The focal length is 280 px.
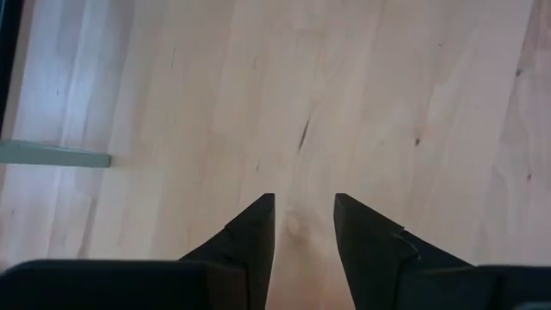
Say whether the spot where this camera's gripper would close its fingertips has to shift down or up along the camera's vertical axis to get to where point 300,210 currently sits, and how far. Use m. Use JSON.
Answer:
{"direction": "down", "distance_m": 0.026}

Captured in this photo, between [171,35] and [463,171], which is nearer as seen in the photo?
[463,171]

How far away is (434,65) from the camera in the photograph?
20.4 cm

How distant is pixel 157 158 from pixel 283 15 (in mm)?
195

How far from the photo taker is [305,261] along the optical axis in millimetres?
234

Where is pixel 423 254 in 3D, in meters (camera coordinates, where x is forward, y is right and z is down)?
(0.062, 0.032, 0.021)

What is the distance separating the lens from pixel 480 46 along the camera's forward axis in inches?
7.63

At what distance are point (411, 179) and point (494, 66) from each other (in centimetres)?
9.5

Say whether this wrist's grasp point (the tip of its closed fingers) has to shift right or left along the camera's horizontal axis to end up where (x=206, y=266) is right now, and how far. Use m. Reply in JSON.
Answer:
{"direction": "left", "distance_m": 0.019}

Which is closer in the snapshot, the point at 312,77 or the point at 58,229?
the point at 312,77

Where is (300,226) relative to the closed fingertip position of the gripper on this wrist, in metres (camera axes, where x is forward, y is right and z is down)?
(0.128, 0.009, 0.040)

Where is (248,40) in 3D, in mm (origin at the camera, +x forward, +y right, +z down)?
(266, -28, -112)

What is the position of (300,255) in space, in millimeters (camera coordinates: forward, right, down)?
(236, 19, 83)

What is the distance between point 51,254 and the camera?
1.195ft

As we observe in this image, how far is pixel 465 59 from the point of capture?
7.75 inches

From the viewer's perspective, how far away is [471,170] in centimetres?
19.2

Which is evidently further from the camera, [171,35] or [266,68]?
[171,35]

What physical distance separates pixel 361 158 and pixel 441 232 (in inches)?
3.03

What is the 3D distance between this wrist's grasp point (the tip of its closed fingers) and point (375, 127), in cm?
13.4

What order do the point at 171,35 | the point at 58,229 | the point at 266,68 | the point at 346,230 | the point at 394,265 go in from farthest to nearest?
the point at 58,229 → the point at 171,35 → the point at 266,68 → the point at 346,230 → the point at 394,265

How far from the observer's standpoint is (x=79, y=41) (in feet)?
1.192

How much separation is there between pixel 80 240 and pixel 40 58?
26.8 centimetres

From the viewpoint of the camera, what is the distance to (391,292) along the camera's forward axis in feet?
0.206

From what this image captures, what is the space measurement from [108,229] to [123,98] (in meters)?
0.155

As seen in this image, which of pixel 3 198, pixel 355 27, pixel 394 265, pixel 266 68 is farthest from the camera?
pixel 3 198

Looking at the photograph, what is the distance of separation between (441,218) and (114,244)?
1.101 feet

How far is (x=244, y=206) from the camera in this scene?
0.849 feet
